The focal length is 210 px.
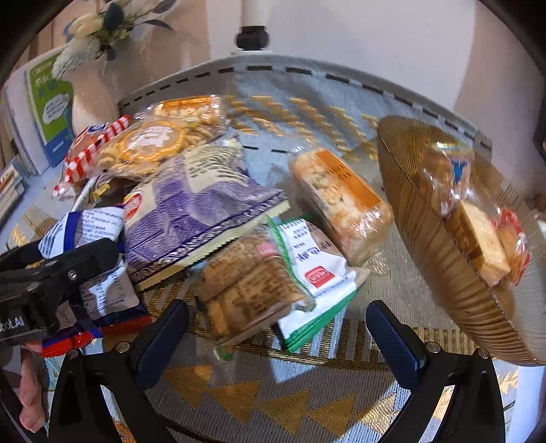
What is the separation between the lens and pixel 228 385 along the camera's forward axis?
8.9 cm

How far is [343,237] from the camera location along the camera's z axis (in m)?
0.11

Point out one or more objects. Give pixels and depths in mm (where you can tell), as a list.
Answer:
- clear brown cracker packet [249,283]
- ribbed gold bowl [437,245]: 70 mm
- purple chips bag [195,211]: 109 mm
- orange-label packet [338,201]: 110 mm

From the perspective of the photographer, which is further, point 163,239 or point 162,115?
point 162,115

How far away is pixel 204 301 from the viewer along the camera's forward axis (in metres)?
0.10

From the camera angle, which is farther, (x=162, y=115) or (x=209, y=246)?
(x=162, y=115)

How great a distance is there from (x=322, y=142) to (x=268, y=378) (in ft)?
0.73

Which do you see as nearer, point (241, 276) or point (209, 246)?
point (241, 276)

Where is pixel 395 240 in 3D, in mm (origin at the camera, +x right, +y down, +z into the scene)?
(98, -1, 151)

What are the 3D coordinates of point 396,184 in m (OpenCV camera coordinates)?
(0.063, -0.030, 0.094)

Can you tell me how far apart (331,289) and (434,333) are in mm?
90

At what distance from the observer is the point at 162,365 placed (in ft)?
0.23

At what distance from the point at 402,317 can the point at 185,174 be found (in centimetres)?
16.2

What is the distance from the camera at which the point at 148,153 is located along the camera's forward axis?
11.2 cm

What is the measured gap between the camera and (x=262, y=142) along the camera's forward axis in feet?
0.65

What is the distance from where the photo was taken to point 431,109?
0.16 m

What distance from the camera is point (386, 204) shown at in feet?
0.33

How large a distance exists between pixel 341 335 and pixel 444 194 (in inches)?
5.79
